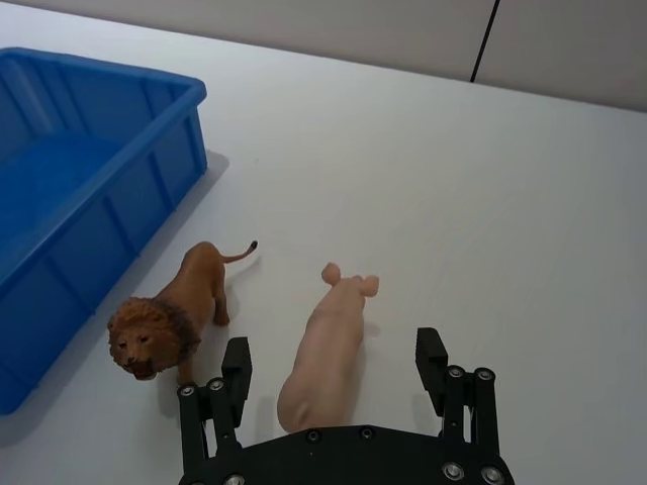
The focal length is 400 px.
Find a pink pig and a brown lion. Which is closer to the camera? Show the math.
Pink pig: at (338, 319), depth ≈ 20.5 cm
Brown lion: at (172, 319), depth ≈ 16.8 cm
Compare the depths: 16.8 < 20.5
Closer: brown lion
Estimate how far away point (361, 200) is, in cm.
31.8
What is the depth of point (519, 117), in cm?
41.1
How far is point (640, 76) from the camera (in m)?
0.41
